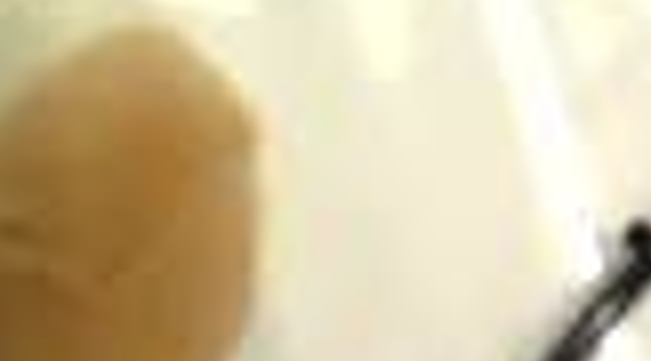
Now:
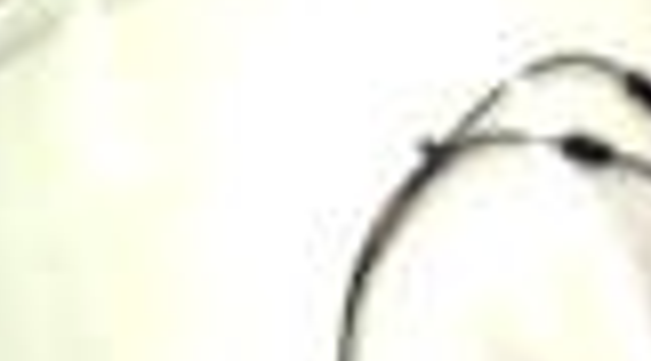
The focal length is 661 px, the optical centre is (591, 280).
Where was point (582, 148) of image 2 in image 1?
out of view
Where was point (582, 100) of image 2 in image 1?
out of view
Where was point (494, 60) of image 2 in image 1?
out of view
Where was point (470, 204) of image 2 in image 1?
out of view
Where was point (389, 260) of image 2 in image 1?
out of view
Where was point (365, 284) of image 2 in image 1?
out of view
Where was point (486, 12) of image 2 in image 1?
out of view
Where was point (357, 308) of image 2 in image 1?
out of view
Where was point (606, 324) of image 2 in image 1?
out of view
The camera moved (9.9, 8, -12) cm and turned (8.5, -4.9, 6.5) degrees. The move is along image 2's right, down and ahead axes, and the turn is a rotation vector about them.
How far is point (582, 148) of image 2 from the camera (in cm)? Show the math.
Match in image 1: out of view, so can't triangulate
Depth by eye ~ 31.2 cm
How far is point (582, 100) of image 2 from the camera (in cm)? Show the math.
Match in image 1: out of view, so can't triangulate
Depth by eye ~ 32.8 cm
